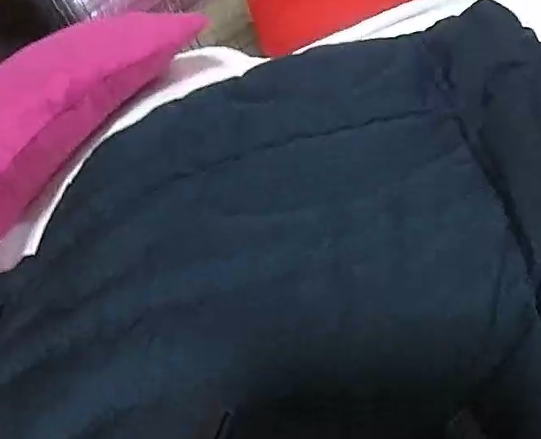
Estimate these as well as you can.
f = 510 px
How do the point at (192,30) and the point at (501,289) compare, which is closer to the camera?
The point at (501,289)
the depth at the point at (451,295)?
14.0 cm
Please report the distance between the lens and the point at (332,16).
61.5 cm
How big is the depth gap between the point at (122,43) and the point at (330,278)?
32.0 cm
